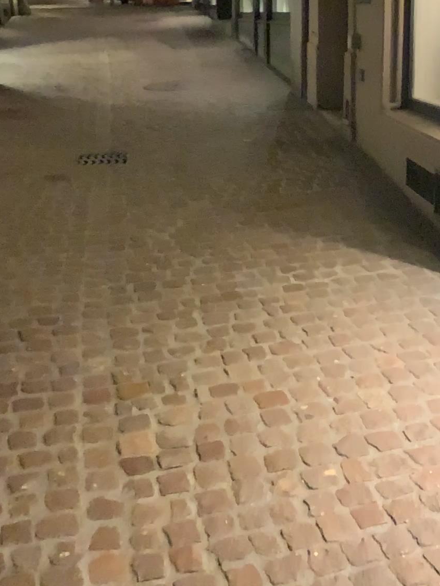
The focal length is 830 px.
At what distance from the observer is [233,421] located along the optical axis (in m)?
2.59

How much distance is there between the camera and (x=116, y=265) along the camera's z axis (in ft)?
12.7

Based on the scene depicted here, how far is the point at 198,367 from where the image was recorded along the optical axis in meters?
2.93

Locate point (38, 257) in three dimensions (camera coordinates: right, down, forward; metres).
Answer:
(-0.88, -0.17, 3.99)

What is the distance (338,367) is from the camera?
9.40ft

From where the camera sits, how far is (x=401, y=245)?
392cm

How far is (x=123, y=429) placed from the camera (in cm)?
258

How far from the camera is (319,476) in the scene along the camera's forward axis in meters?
2.31

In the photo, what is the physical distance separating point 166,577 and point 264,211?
9.23 ft

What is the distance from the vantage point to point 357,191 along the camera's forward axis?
4.77 meters

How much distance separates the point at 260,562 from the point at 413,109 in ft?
10.4

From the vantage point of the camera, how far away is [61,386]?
283cm

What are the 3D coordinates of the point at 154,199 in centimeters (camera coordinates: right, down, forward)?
(-38, -55, 484)

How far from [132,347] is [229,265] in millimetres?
879

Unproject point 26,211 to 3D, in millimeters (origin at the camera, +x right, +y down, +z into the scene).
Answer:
(-1103, -467, 4679)
